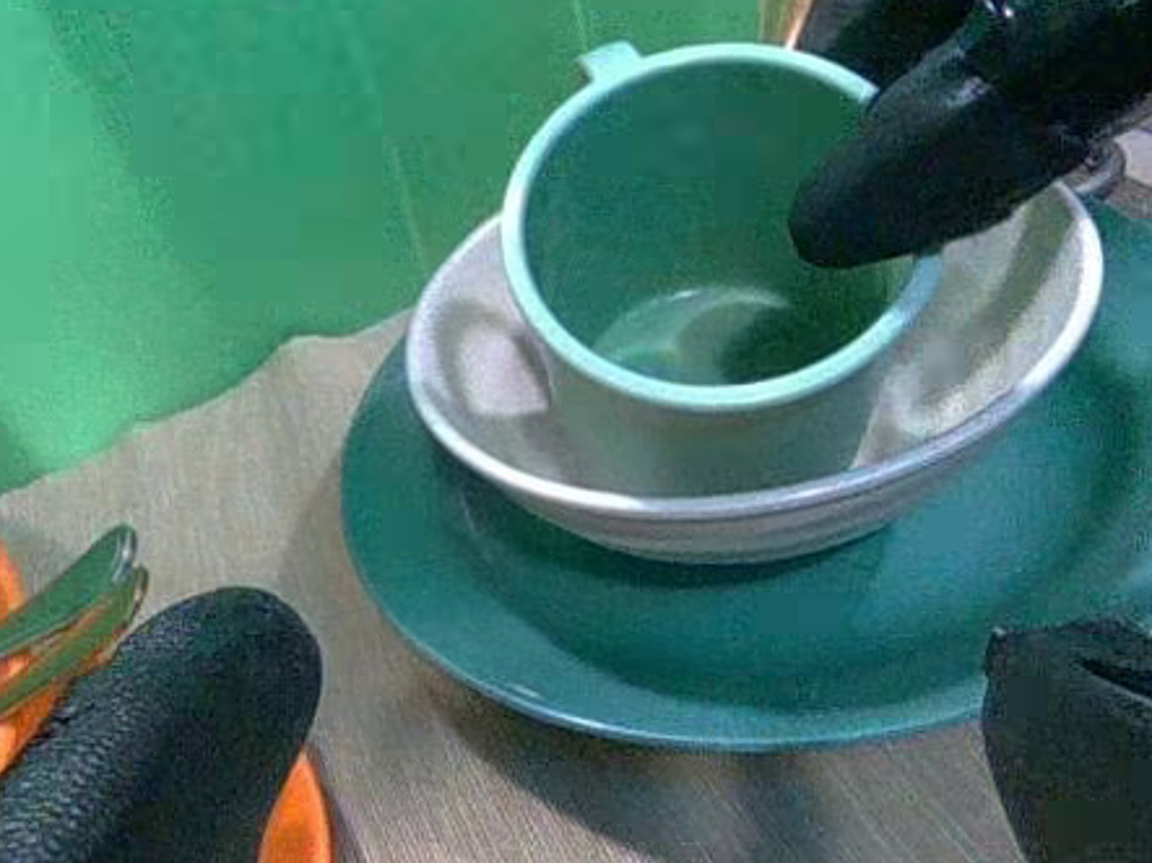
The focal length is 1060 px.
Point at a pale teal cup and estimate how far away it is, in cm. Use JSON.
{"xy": [713, 362], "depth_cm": 24.6}
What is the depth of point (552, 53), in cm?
36.2
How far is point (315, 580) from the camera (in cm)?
30.7
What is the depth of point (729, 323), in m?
0.25
